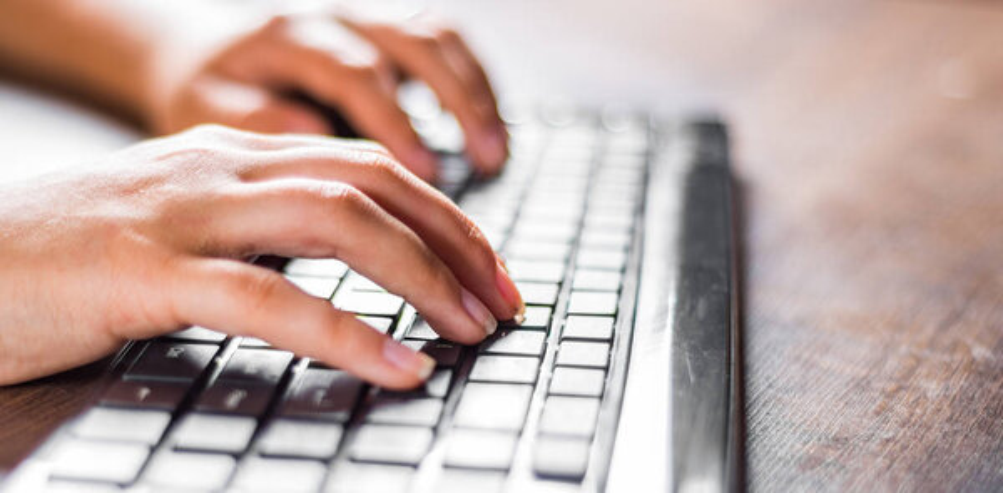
> Please tell me the depth of the computer keyboard key at (97, 460) as seen from the camera. Tell me briefly.
Depth: 21.8 centimetres.
